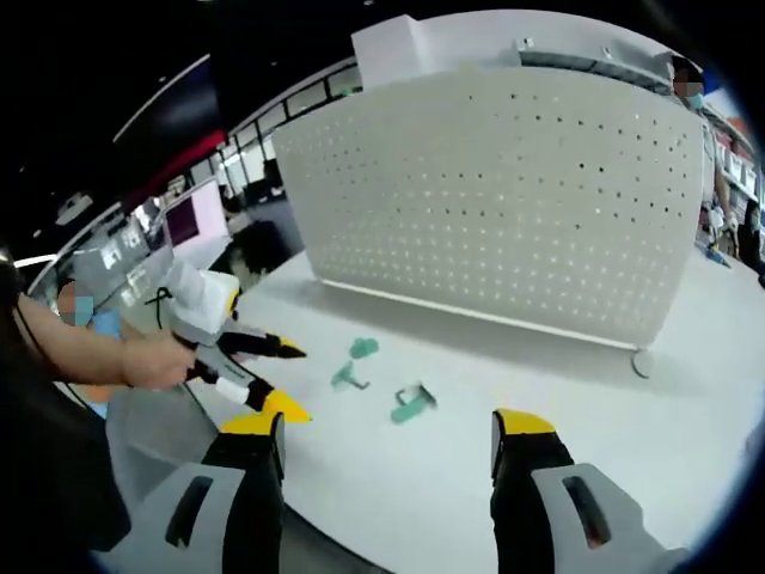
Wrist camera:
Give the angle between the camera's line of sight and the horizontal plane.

32°.

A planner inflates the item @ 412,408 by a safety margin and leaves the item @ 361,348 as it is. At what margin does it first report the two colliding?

8.8 centimetres.

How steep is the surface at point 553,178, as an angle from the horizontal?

90°.

